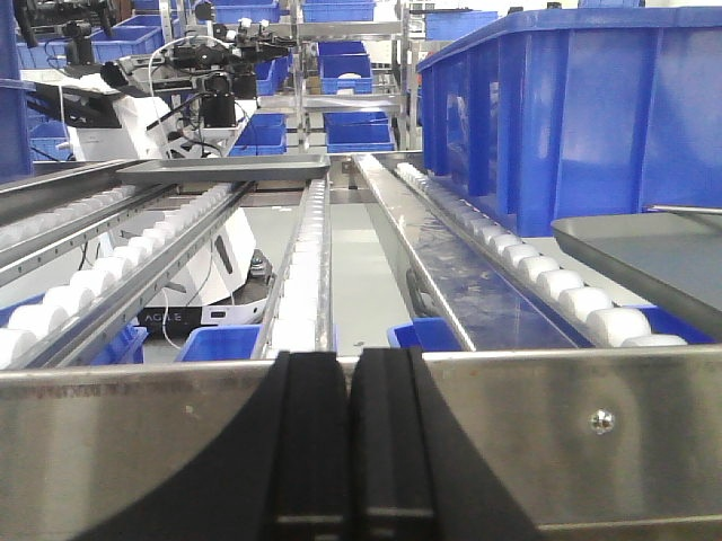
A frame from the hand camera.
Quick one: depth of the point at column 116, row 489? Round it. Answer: 18 cm
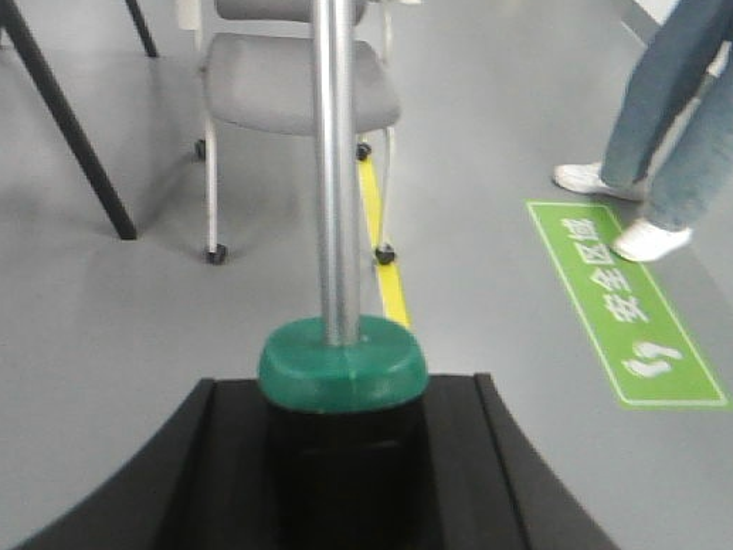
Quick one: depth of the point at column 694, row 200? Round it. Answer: 179 cm
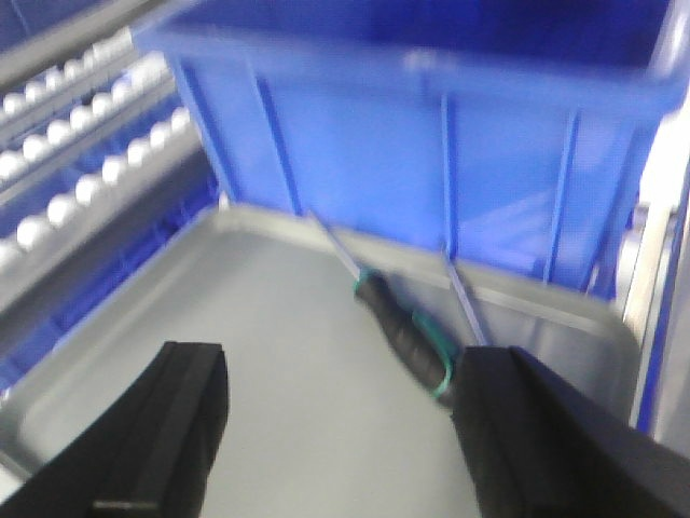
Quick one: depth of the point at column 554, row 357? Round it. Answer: 32 cm
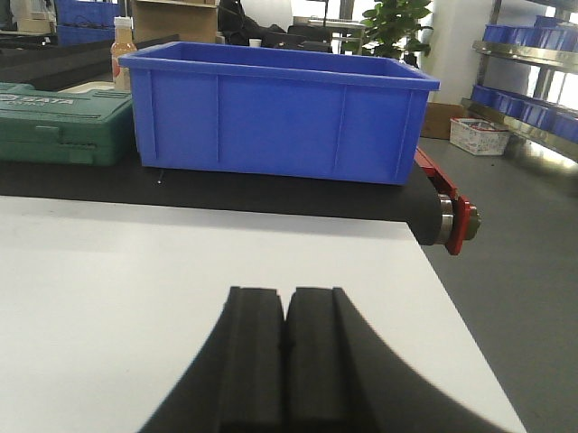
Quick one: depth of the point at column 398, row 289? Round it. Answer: 52 cm
